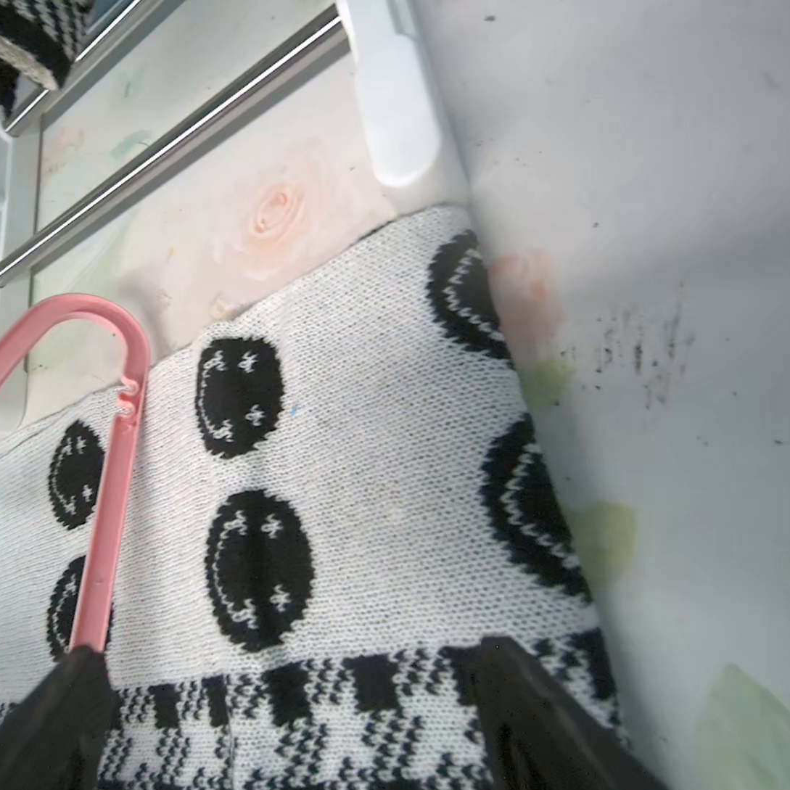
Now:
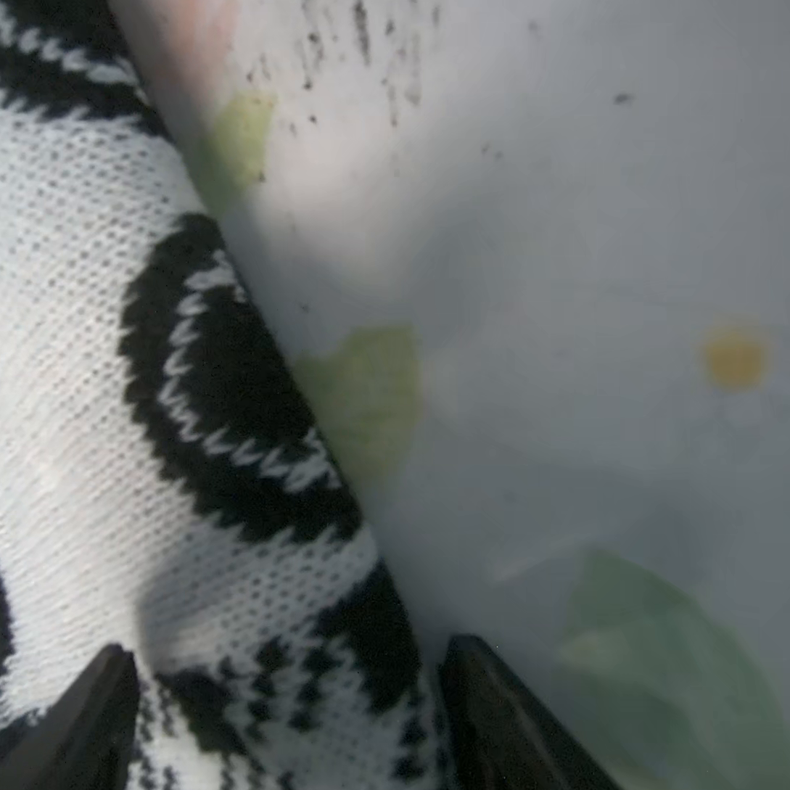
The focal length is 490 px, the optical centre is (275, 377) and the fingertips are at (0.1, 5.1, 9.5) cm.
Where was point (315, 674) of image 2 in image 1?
[566, 665]
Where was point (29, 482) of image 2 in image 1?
[377, 516]
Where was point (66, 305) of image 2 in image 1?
[453, 436]
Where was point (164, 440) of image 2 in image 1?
[498, 519]
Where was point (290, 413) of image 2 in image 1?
[564, 529]
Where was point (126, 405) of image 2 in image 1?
[479, 495]
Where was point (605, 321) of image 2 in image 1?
[752, 543]
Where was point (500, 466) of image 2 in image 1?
[679, 600]
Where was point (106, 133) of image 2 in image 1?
[495, 364]
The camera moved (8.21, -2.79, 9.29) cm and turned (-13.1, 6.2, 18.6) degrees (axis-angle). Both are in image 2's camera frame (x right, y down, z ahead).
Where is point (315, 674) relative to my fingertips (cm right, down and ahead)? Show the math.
Same point in image 1: (566, 665)
Lens distortion: small
Corrected for the turn = (566, 665) rotated by (13.1, -6.2, -18.6) degrees = (529, 438)
Disparity in y = 438 − 674 = -236 px
Pixels from centre = 438 − 377 = 61 px
Depth = (focal length × move down − pixels from centre × move ahead) ÷ disparity = (490 × (-2.79) − 61 × 9.29) ÷ (-236) = (-1367.1 − 566.69) ÷ (-236) = -1933.79 ÷ (-236) = 8.2 cm
Right of the camera ≈ 0.7 cm
Down from the camera ≈ 4.6 cm
From the fingertips = (right, down, depth) − fingertips = (0.7, 4.6, 8.2) − (0.1, 5.1, 9.5) = (0.6, -0.5, -1.3) cm
Is that point where the fingertips would close? yes
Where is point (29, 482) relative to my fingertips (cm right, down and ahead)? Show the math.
Same point in image 1: (377, 516)
Lens distortion: small
Corrected for the turn = (377, 516) rotated by (13.1, -6.2, -18.6) degrees = (340, 372)
Disparity in x = 340 − 29 = 311 px
Pixels from centre = 340 − 275 = 65 px
Depth = (focal length × move right − pixels from centre × move ahead) ÷ disparity = (490 × 8.21 − 65 × 9.29) ÷ 311 = (4022.9 − 603.85) ÷ 311 = 3419.05 ÷ 311 = 11.0 cm
Right of the camera ≈ -5.5 cm
Down from the camera ≈ 2.2 cm
From the fingertips = (right, down, depth) − fingertips = (-5.5, 2.2, 11.0) − (0.1, 5.1, 9.5) = (-5.6, -2.9, 1.5) cm
Is that point where the fingertips would close? no
